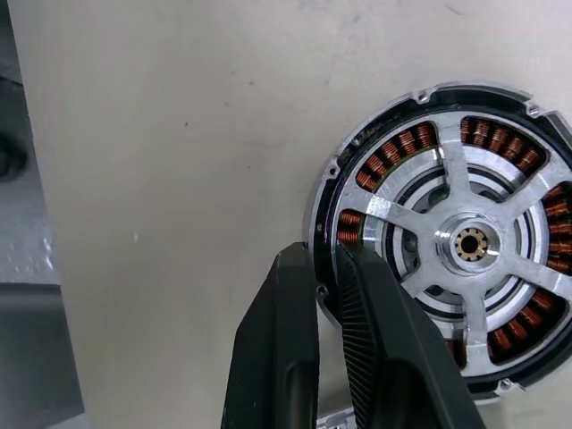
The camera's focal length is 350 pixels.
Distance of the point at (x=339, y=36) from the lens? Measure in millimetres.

129 mm

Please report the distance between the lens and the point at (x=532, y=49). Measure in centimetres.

12.4 cm

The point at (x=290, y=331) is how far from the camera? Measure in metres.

0.063 m

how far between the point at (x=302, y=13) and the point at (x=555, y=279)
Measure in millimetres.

120 mm

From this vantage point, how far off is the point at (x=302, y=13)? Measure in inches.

5.1 in

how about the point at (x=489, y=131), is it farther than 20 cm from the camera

no

